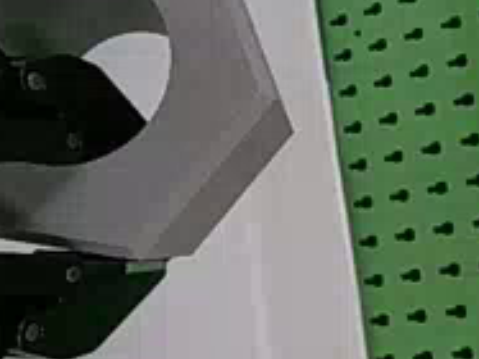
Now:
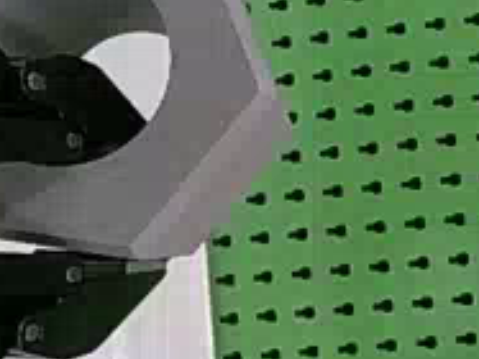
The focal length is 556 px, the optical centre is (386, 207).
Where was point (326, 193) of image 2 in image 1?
[477, 224]
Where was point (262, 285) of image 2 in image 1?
[416, 327]
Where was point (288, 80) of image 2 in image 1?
[429, 110]
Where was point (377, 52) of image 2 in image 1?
out of view
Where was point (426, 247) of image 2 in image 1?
out of view
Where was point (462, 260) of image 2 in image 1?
out of view
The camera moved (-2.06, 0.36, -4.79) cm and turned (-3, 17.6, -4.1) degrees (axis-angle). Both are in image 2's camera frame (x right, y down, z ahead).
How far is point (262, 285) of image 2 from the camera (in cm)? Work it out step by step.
In image 1: (416, 327)
Lens distortion: small
With the camera's turn undone = (416, 327) rotated by (3, -17.6, 4.1) degrees = (235, 296)
Disparity in x = 235 - 262 = -27 px
Pixels from centre = 235 - 386 = -151 px
Depth = (focal length * move right - pixels from centre * move ahead) / disparity = (556 * (-2.06) - (-151) * (-4.79)) / (-27) = (-1145.36 - 723.29) / (-27) = -1868.65 / (-27) = 69.2 cm
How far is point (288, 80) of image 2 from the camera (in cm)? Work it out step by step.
In image 1: (429, 110)
Lens distortion: small
With the camera's turn undone = (429, 110) rotated by (3, -17.6, 4.1) degrees = (264, 74)
Disparity in x = 264 - 288 = -24 px
Pixels from centre = 264 - 386 = -122 px
Depth = (focal length * move right - pixels from centre * move ahead) / disparity = (556 * (-2.06) - (-122) * (-4.79)) / (-24) = (-1145.36 - 584.38) / (-24) = -1729.74 / (-24) = 72.1 cm
